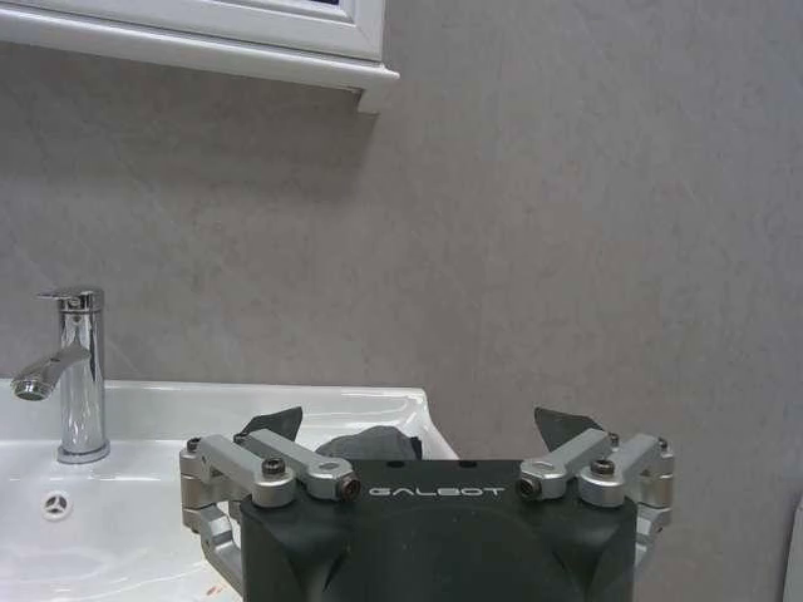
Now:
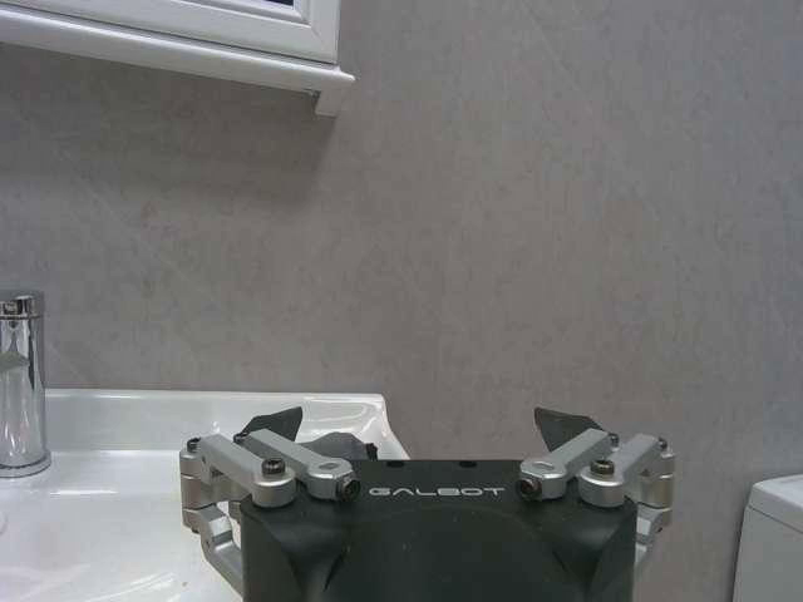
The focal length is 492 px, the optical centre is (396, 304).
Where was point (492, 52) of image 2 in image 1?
[534, 45]
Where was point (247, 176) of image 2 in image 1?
[292, 174]
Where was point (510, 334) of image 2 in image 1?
[550, 329]
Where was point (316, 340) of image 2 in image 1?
[359, 335]
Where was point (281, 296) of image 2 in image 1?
[325, 292]
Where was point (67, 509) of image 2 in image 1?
[126, 495]
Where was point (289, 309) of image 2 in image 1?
[332, 304]
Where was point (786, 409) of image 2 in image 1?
out of view
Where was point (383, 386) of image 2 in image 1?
[424, 381]
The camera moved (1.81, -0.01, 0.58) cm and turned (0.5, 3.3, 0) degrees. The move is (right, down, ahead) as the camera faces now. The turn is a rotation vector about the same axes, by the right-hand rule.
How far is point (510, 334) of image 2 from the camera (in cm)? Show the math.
Match in image 1: (550, 329)
Lens distortion: small
With the camera's turn undone = (550, 329) rotated by (-0.5, -3.3, 0) degrees = (519, 333)
Disparity in x = 519 - 510 = 9 px, too small to triangulate
Estimated depth: about 73.1 cm
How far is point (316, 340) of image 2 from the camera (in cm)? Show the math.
Match in image 1: (359, 335)
Lens distortion: small
With the camera's turn undone = (359, 335) rotated by (-0.5, -3.3, 0) degrees = (330, 340)
Disparity in x = 330 - 316 = 14 px
Pixels from centre = 330 - 396 = -66 px
Depth = (focal length * move right - pixels from centre * move ahead) / disparity = (492 * 1.81 - (-66) * 0.58) / 14 = (890.52 - (-38.28)) / 14 = 928.8 / 14 = 66.3 cm
